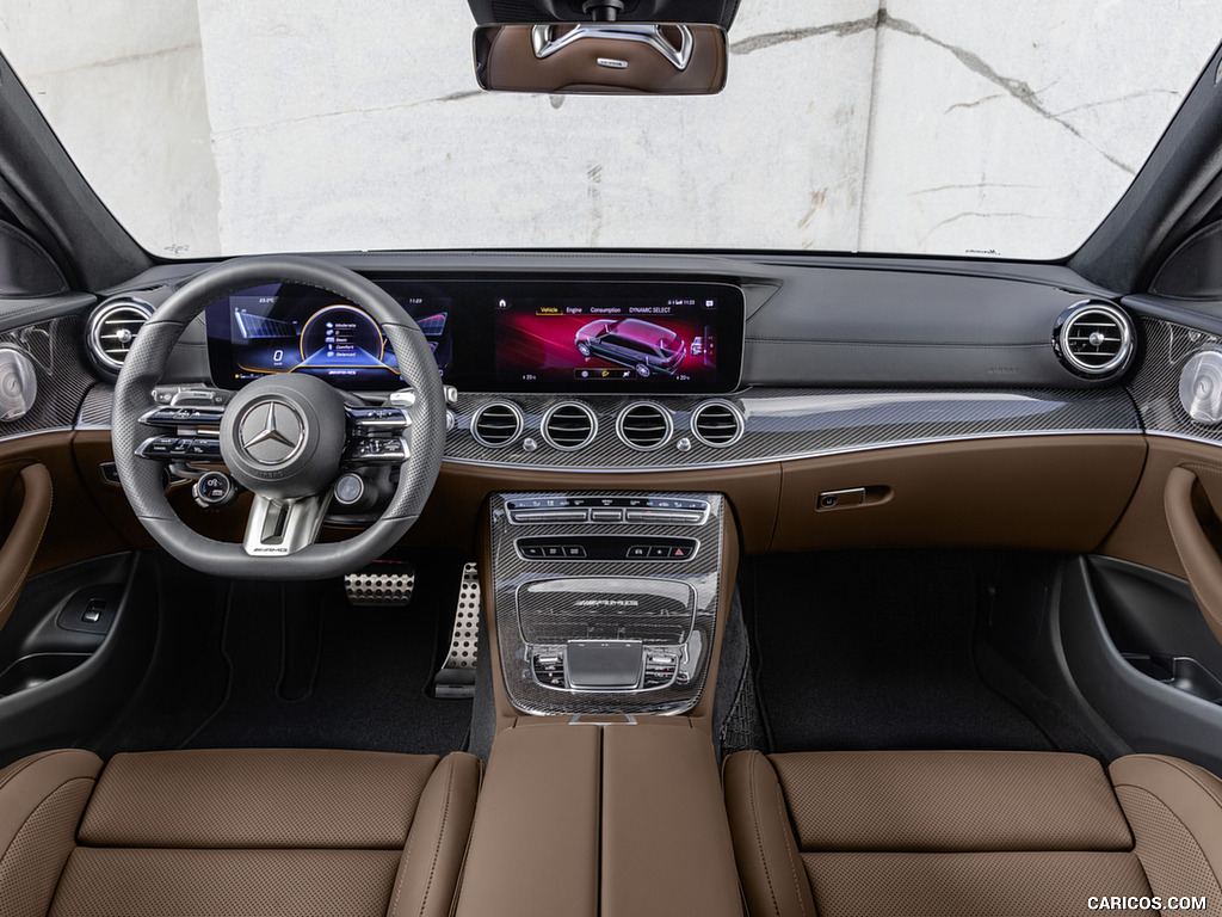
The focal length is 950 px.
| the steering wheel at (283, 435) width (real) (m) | 0.3 |
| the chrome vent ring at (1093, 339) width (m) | 0.1 |
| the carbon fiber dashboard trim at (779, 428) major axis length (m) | 1.4 |
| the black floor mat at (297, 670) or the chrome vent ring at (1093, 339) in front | chrome vent ring |
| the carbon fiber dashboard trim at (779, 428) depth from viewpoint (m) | 1.2 |
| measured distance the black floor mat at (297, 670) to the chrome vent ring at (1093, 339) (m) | 1.3 |
